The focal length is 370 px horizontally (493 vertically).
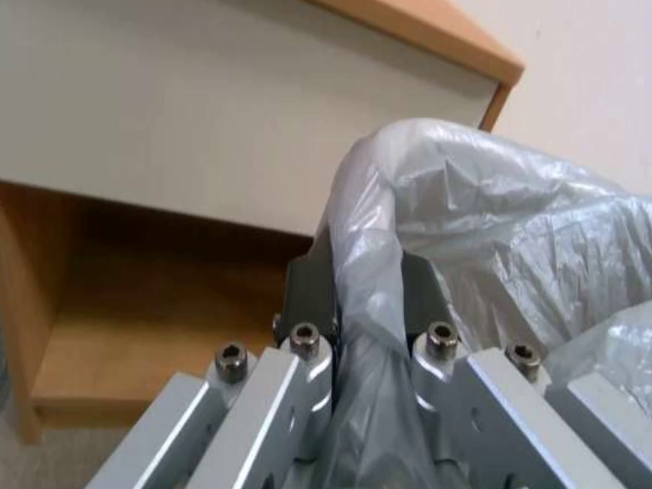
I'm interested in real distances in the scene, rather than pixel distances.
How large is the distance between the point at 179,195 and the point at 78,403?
0.241m

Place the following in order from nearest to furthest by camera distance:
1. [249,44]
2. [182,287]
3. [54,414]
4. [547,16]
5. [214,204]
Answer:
[249,44], [214,204], [54,414], [182,287], [547,16]

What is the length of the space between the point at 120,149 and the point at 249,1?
0.122 m

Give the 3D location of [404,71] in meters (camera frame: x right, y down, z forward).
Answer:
(0.058, -0.096, 0.272)

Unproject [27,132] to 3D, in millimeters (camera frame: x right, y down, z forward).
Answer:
(-201, -57, 241)

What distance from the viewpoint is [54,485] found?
387 millimetres

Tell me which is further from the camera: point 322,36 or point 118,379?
point 118,379

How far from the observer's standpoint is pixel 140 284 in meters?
0.501

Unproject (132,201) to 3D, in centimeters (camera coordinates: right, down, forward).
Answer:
(-15.2, -2.6, 28.4)

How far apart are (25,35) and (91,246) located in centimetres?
34.4

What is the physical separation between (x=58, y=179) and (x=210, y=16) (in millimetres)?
146

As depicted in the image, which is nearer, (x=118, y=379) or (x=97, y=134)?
(x=97, y=134)

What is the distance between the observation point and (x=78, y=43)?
0.221 m

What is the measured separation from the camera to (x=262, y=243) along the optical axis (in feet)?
2.104

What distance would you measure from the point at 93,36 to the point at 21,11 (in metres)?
0.036

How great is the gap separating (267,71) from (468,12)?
519 mm

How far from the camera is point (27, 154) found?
24.9 cm

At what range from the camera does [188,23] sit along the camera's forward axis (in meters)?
0.228

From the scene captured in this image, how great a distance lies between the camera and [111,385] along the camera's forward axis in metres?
0.407

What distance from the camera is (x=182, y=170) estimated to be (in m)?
0.280

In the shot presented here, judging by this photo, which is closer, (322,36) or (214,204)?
(322,36)

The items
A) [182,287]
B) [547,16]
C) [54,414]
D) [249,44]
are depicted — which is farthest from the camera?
[547,16]

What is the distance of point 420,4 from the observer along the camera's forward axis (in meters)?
0.296
